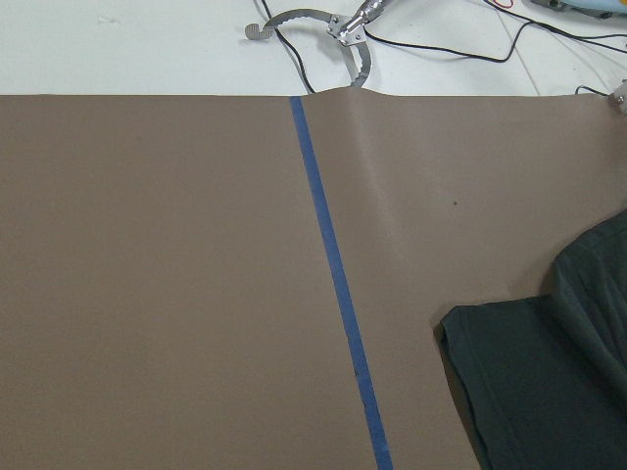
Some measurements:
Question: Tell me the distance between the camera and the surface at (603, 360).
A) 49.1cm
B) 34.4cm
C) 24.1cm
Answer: B

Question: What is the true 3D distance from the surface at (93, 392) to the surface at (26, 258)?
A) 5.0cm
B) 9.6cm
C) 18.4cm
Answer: B

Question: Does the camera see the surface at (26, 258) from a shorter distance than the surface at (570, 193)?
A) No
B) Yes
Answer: B

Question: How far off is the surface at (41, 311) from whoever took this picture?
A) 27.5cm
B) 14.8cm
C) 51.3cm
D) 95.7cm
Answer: A

